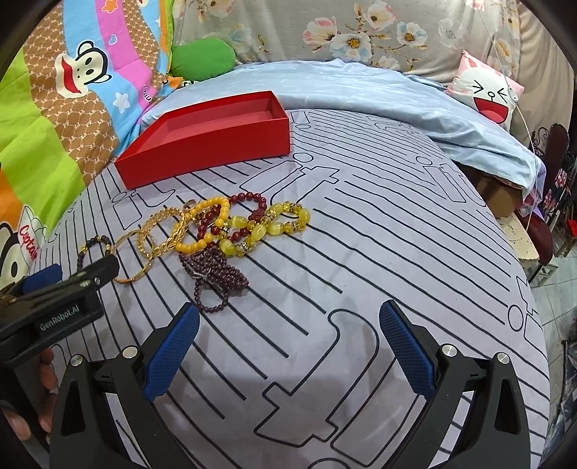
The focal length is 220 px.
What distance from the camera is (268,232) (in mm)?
183

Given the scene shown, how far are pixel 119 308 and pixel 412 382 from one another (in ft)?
0.673

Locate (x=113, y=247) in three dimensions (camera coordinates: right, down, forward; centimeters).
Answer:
(-18.9, 0.5, 18.5)

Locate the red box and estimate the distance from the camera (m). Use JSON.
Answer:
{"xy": [206, 144], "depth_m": 0.236}

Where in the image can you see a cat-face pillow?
(487, 93)

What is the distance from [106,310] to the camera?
13.9 cm

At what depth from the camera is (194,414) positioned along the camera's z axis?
0.309 ft

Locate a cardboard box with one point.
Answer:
[498, 194]

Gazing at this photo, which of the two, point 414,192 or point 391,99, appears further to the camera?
point 391,99

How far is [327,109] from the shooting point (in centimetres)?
41.6

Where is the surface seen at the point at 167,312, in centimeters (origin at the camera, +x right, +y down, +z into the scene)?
(-9.0, 5.1, 14.1)

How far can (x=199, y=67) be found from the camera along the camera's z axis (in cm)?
74.2

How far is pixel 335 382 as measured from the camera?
0.108 metres

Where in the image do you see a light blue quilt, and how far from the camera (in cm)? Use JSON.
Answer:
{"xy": [361, 97], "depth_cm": 41.2}

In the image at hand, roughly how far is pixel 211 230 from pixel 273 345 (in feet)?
0.321

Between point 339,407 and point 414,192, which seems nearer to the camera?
point 339,407

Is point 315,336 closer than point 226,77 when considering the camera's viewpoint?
Yes

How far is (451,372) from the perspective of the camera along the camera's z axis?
50 mm

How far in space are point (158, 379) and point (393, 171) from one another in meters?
0.286

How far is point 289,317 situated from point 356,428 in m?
0.083

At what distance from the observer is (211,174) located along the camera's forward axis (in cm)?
25.3
